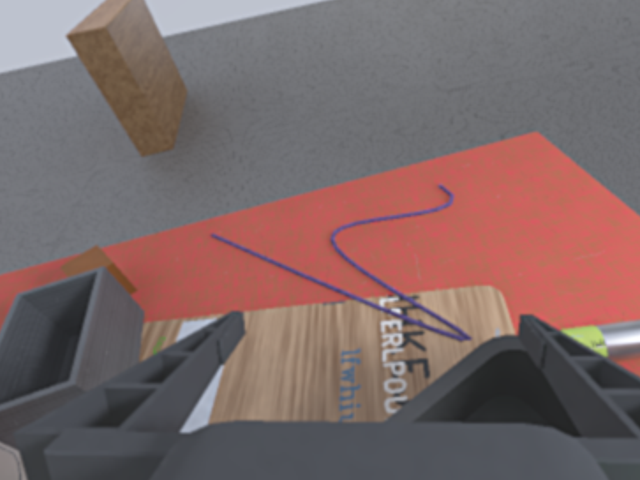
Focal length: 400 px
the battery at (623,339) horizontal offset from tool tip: Right: 131 mm
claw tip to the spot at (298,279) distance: 175 mm
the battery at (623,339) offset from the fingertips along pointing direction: 65 mm
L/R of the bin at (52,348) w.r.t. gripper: Left
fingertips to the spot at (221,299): 201 mm
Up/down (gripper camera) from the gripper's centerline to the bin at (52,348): Down
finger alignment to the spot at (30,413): Left: 183 mm, then down: 75 mm
